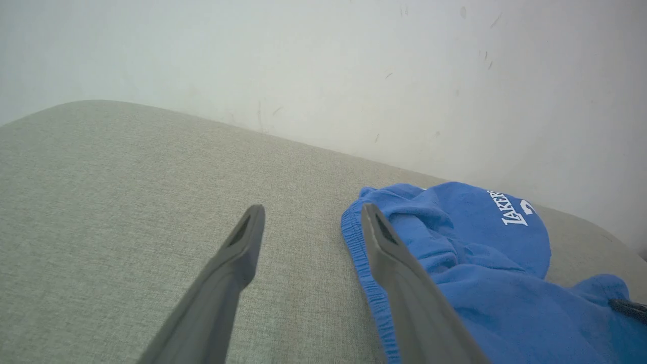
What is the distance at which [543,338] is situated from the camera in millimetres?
147

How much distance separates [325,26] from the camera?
1.451 ft

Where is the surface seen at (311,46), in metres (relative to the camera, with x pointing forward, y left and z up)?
(0.463, 0.016, 0.245)

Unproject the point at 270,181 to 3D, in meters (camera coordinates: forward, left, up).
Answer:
(0.286, 0.057, -0.005)

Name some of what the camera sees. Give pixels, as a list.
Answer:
- waistband [361,263]
- garment [479,263]

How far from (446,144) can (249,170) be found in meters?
0.461

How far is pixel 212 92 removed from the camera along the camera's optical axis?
0.523 meters

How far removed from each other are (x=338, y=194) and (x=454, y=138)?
0.395 m

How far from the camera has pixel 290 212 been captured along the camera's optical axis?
0.249 m

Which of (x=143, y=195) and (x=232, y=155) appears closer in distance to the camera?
(x=143, y=195)

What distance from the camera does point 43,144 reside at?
25.6cm

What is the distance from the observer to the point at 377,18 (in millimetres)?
431

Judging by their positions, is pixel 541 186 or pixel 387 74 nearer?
pixel 387 74

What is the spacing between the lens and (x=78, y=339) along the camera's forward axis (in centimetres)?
13.2

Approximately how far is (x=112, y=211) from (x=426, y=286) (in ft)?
0.800

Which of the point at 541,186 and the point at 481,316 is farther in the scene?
the point at 541,186

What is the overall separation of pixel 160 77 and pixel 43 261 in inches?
18.20

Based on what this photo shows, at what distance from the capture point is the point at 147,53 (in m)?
0.482
